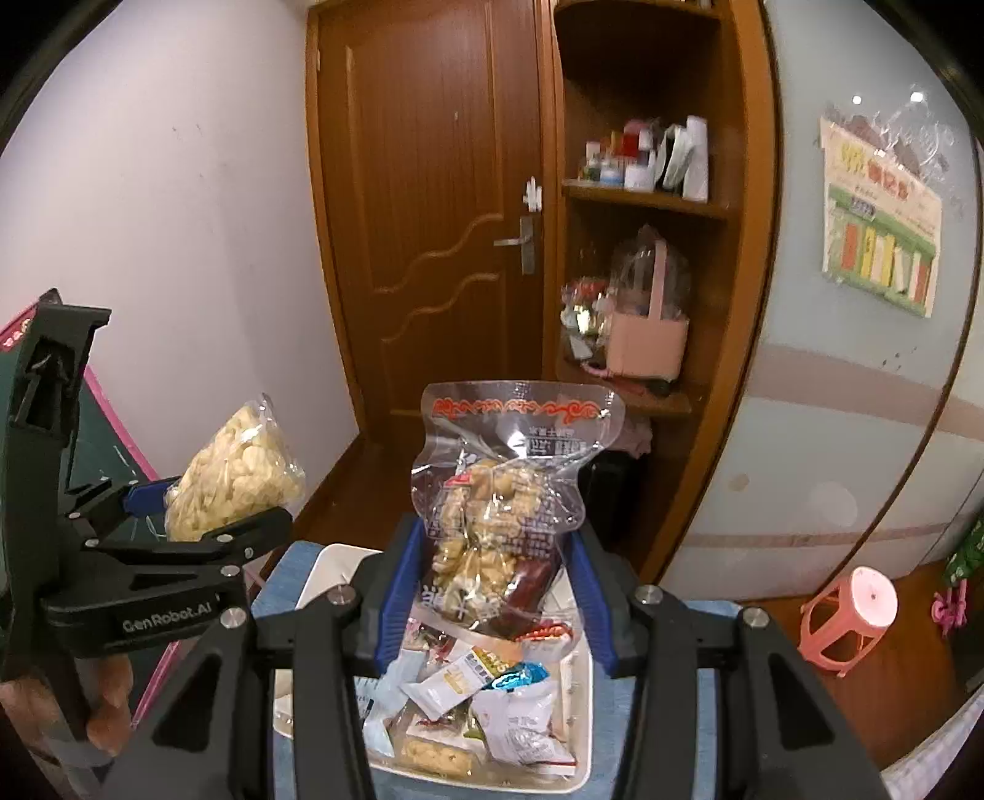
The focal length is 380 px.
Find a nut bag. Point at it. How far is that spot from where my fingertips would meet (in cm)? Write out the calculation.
Where the fingertips would meet: pixel (496, 528), depth: about 12.9 cm
Nut bag: pixel (493, 484), depth: about 11.0 cm
Forward = object depth - fingertip depth = 11.0 - 12.9 = -1.9 cm
Right of the fingertips: about -0.1 cm
Down from the fingertips: about -1.9 cm
Straight-line distance = sqrt(forward^2 + right^2 + down^2) = sqrt((-1.9)^2 + (-0.1)^2 + (-1.9)^2) = 2.7 cm
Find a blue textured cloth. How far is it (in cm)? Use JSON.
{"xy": [613, 695], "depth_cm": 32.4}
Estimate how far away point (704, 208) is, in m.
0.474
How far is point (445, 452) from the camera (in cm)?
11.8
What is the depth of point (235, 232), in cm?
82.5
